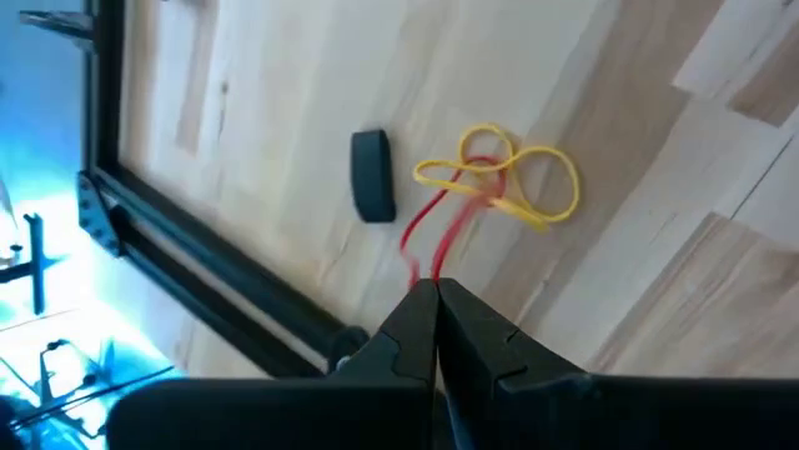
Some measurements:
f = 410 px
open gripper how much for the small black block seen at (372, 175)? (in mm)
24 mm
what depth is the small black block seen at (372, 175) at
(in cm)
24 cm
